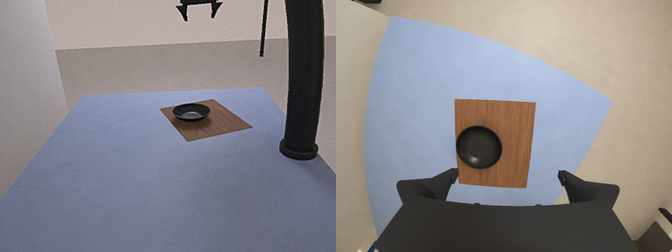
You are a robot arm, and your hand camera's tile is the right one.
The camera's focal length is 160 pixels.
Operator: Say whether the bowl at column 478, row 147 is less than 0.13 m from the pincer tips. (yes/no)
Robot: No.
